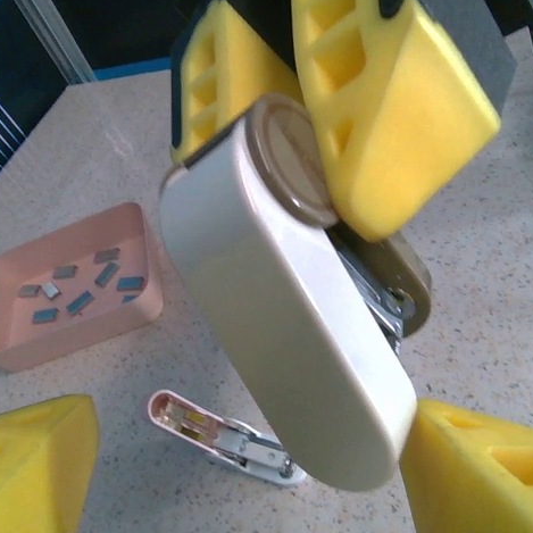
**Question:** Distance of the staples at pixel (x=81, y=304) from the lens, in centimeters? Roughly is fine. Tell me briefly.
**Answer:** Estimated at 44cm.

